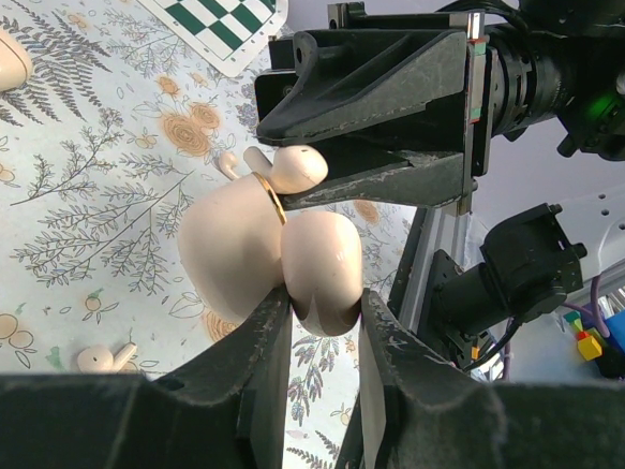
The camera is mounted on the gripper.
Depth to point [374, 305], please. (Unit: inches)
Around 4.9 in

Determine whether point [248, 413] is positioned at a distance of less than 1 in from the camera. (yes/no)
No

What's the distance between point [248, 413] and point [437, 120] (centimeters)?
Around 14.1 cm

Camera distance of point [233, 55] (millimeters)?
Around 513 mm

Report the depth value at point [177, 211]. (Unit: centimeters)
Around 33.2 cm

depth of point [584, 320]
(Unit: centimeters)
Around 80.4 cm

